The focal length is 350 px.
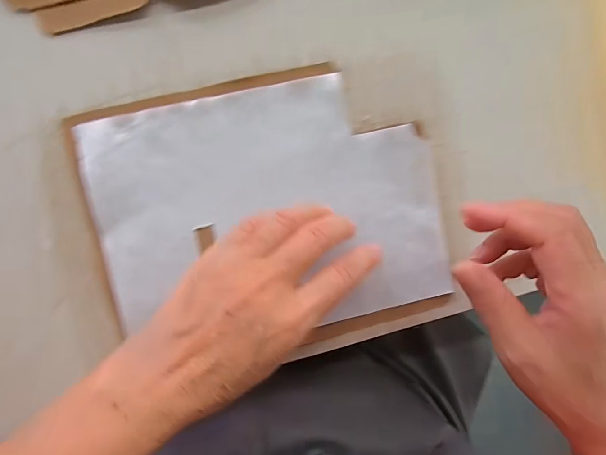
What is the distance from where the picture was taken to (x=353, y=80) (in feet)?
0.849

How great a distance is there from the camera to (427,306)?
0.281 metres

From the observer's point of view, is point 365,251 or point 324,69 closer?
point 365,251

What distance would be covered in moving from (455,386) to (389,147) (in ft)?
0.935

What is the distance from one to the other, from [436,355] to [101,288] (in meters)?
0.327

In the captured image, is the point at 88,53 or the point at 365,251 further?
the point at 88,53

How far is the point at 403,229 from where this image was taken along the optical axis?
27.2 cm

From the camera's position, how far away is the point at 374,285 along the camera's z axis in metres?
0.278

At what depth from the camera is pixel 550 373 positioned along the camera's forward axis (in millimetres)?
188

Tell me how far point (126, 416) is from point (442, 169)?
0.254 meters

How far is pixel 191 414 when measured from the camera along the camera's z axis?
0.182 m

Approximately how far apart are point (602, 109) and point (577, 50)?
51 mm

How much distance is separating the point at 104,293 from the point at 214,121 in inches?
5.62

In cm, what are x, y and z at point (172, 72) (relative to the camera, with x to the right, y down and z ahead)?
(-9.1, -10.7, 24.6)

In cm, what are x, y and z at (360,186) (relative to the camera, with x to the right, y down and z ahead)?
(4.3, -3.1, 26.8)

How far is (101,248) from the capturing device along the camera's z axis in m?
0.245

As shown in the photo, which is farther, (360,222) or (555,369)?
(360,222)

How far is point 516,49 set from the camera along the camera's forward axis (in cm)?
27.6

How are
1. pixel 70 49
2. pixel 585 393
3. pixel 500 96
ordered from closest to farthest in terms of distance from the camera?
pixel 585 393 < pixel 70 49 < pixel 500 96

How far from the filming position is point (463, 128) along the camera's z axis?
0.272 metres

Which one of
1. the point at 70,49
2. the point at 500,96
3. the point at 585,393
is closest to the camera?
the point at 585,393

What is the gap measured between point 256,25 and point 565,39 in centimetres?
23.9

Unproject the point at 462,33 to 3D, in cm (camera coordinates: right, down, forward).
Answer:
(12.1, -14.7, 27.0)
